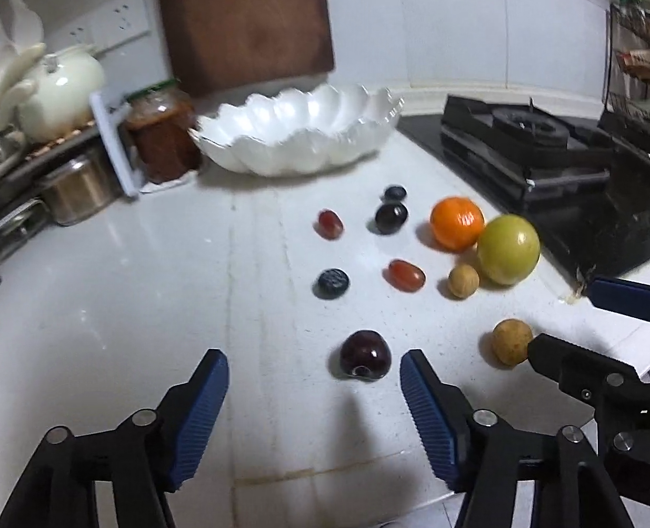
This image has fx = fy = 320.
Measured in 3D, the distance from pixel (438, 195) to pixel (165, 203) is 0.32 metres.
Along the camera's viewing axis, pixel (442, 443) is 0.07 metres out.
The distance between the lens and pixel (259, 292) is 0.23 metres.
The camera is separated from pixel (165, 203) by 0.37 metres.
